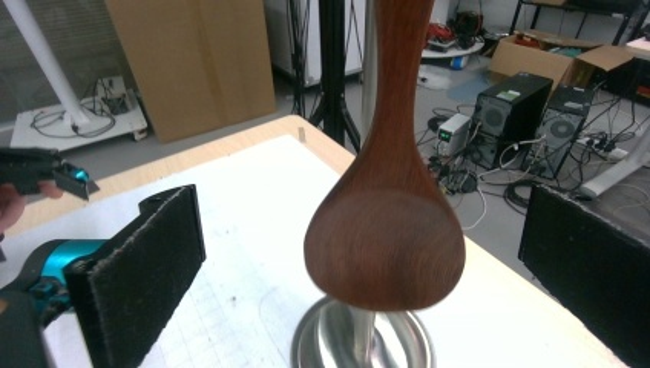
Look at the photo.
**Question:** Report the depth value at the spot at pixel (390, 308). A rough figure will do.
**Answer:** 16 centimetres

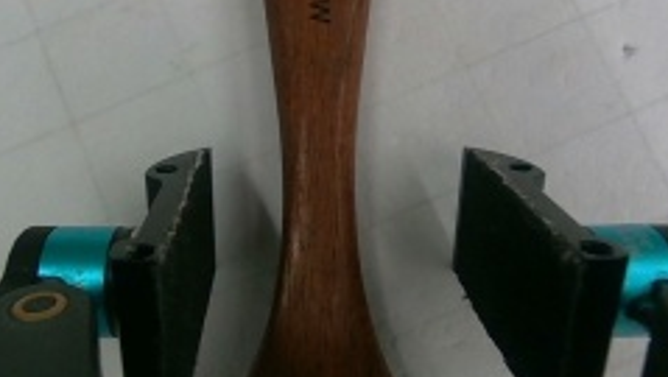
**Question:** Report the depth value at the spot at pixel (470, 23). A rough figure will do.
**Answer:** 12 centimetres

